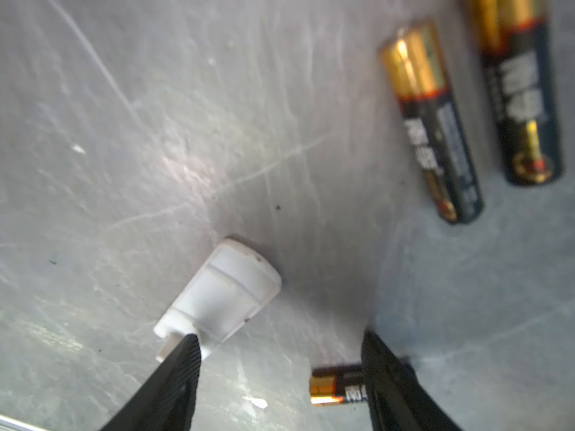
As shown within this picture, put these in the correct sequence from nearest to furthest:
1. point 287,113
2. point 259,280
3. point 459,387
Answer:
point 287,113
point 259,280
point 459,387

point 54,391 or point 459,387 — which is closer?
point 459,387

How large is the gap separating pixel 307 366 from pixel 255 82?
10.6cm

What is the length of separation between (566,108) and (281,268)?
8.2cm

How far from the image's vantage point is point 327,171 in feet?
0.218

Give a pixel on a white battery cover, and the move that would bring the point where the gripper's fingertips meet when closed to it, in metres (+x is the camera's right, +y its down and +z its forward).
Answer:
(220, 295), offset (-0.021, -0.022, -0.010)

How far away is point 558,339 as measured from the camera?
8.9 cm

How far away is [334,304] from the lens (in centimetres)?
8.9

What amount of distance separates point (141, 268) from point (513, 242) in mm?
122

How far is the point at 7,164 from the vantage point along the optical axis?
7.3 cm

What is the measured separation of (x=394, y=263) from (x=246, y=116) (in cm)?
6.2

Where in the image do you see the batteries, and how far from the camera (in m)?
(334, 384), 0.106 m

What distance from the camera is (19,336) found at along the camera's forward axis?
0.114 meters

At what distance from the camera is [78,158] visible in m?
0.070

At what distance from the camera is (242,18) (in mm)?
52

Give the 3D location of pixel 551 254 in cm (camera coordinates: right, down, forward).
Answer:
(7.9, 1.1, 7.3)

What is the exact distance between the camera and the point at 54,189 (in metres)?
0.075

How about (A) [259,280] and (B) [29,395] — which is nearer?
(A) [259,280]

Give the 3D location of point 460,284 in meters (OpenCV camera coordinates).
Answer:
(0.057, 0.021, 0.081)
